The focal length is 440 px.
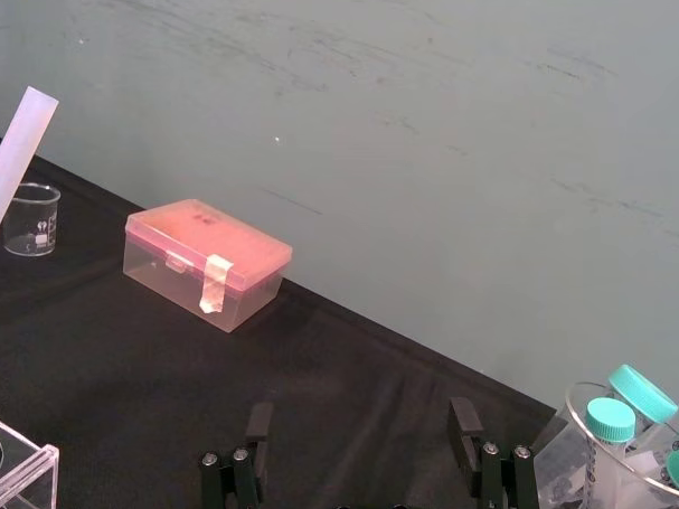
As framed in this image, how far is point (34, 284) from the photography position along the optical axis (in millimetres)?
325

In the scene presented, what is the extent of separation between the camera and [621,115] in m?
0.54

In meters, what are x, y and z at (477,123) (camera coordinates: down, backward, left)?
(-0.178, -0.602, -0.187)

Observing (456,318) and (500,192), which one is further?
(456,318)

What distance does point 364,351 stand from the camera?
38.7 centimetres

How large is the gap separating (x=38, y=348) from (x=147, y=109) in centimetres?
60.4

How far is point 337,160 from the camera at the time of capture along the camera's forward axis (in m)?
0.69

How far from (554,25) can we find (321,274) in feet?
1.59

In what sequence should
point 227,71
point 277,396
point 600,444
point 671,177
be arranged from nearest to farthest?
point 600,444
point 277,396
point 671,177
point 227,71

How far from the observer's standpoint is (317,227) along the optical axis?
2.412 ft

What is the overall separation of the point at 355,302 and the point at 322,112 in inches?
12.37

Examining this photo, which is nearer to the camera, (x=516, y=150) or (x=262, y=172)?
(x=516, y=150)

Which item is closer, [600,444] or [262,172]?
[600,444]

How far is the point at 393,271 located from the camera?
71.3 centimetres

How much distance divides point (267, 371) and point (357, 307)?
1.440 ft

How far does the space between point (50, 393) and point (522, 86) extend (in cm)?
59.6

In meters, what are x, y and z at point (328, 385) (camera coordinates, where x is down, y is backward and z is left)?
(0.100, -0.334, 0.009)

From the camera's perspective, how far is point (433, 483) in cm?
28.4

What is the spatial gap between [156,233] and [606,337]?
2.025ft

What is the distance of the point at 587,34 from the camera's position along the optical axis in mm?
531

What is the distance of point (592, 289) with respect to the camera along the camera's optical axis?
2.026 feet

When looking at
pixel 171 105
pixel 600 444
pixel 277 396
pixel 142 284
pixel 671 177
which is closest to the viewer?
pixel 600 444

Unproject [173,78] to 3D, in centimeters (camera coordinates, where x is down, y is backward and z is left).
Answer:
(-29.4, -73.4, 27.7)
